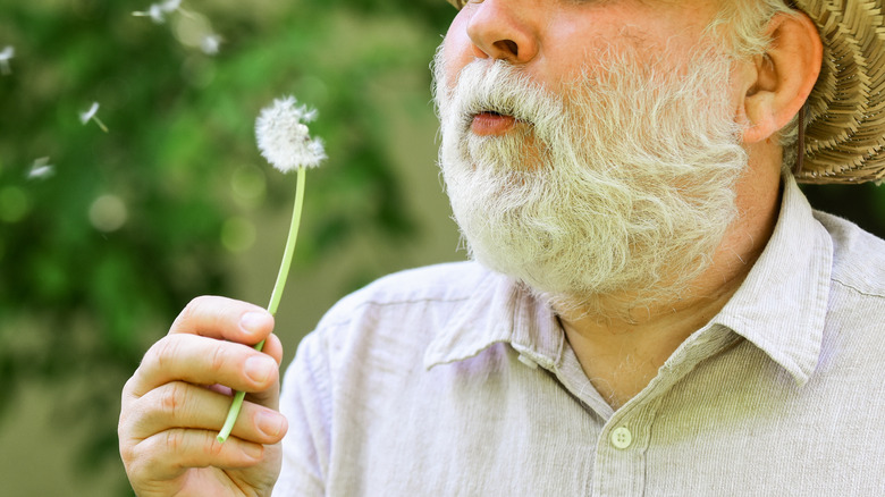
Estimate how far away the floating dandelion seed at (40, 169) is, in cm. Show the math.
Opposite edges: (28, 171), (54, 171)
Physical size ≈ 6.5 cm
Apparent size = 54 - 28 = 26 px
Focal length ≈ 930 px
Depth = focal length × physical size / apparent size = 930 × 6.5 / 26 = 232.5 cm
